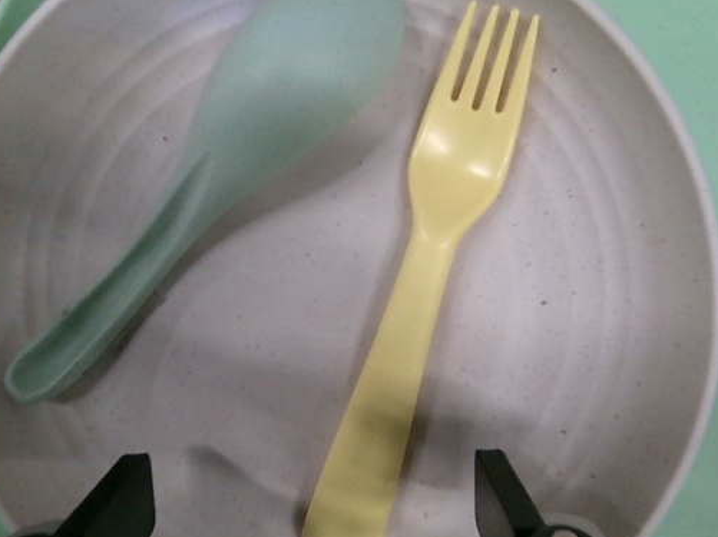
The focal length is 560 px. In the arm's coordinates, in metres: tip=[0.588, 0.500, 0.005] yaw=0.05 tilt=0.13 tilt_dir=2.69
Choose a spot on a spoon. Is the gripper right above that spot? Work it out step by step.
Spoon: at (232, 145)
Going straight down, the gripper lands at: (315, 464)
Offset right in the picture ≈ -0.015 m
Offset up in the picture ≈ 0.091 m
Picture right, in the arm's axes = (cos(yaw), sin(yaw)) = (cos(0.05), sin(0.05)) = (0.999, 0.050)
Picture up, in the arm's axes = (-sin(yaw), cos(yaw)) = (-0.050, 0.999)
Move = offset right · picture right + offset up · picture up = -0.015 · (0.999, 0.050) + 0.091 · (-0.050, 0.999) = (-0.020, 0.090) m
Goal = tip + move = (0.588, 0.500) + (-0.020, 0.090) = (0.568, 0.590) m
Length of the move = √((-0.020)² + 0.090²) = 0.092 m
Lined up (within 0.02 m)? 0.092 ≥ 0.02, so no
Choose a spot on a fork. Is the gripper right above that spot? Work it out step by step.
Fork: at (427, 269)
Going straight down, the gripper lands at: (315, 464)
Offset right in the picture ≈ 0.033 m
Offset up in the picture ≈ 0.058 m
Picture right, in the arm's axes = (cos(yaw), sin(yaw)) = (cos(0.05), sin(0.05)) = (0.999, 0.050)
Picture up, in the arm's axes = (-sin(yaw), cos(yaw)) = (-0.050, 0.999)
Move = offset right · picture right + offset up · picture up = 0.033 · (0.999, 0.050) + 0.058 · (-0.050, 0.999) = (0.030, 0.060) m
Goal = tip + move = (0.588, 0.500) + (0.030, 0.060) = (0.618, 0.560) m
Length of the move = √(0.030² + 0.060²) = 0.067 m
Lined up (within 0.02 m)? 0.067 ≥ 0.02, so no
